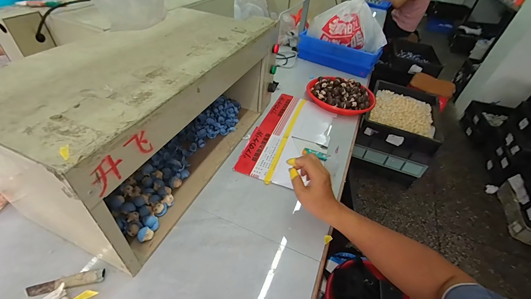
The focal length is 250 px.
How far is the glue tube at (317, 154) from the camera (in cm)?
70.1
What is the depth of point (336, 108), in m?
0.906
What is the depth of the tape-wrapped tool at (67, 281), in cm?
42.9
